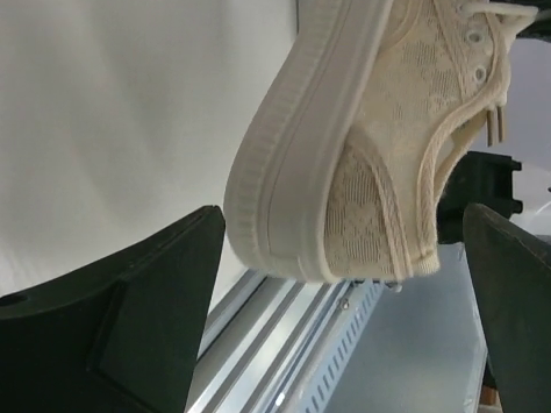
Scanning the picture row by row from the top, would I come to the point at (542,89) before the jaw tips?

yes

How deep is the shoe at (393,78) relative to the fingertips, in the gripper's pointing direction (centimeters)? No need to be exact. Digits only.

7

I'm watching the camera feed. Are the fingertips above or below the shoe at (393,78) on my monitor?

below

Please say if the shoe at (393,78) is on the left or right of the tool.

right

